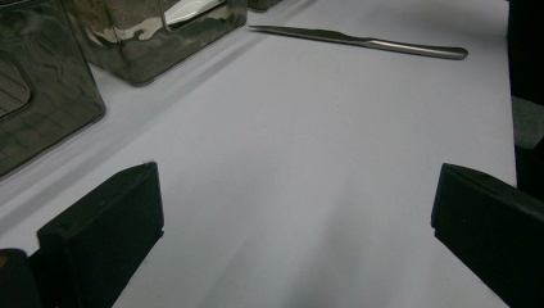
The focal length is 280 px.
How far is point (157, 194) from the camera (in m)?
0.08
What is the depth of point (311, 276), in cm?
13.4
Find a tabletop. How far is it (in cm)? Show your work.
Location: (307, 146)
Edges: (45, 154), (513, 154)
Apparent size = 513 − 45 = 468 px
Real size ≈ 31.6 cm
Depth = focal length × real size / apparent size = 280 × 31.6 / 468 = 18.9 cm
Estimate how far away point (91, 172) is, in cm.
16.0
